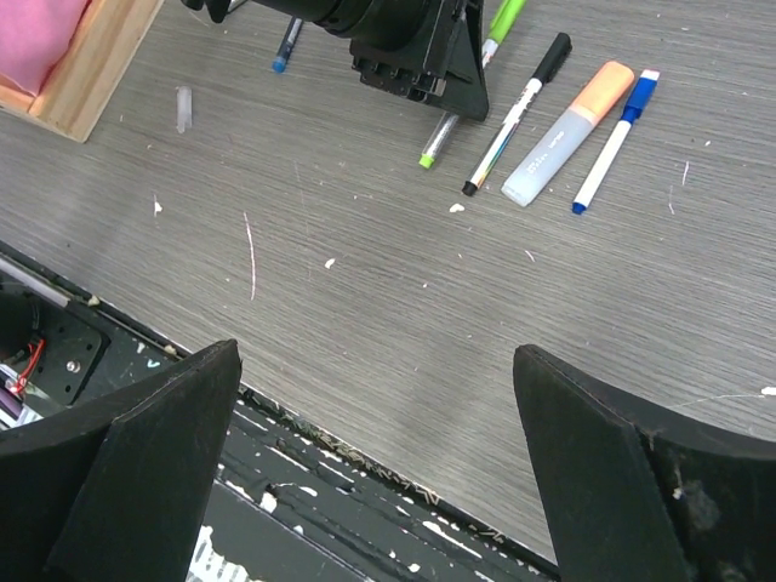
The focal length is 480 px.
In image pixels, stepping by dx = x of the blue-ended pen located at (x=643, y=91) minus x of the green-ended pen located at (x=445, y=126) moves you which way, right or left? Right
Between the claim that the orange-capped highlighter located at (x=610, y=84) is further left than the green-ended pen located at (x=445, y=126) and the claim that the green-ended pen located at (x=445, y=126) is further left than the orange-capped highlighter located at (x=610, y=84), which is mistaken, the second claim or the first claim? The first claim
Pushed sideways the short way to the frame's border, which border does the blue-ended pen located at (x=643, y=91) hit, left or right? Right
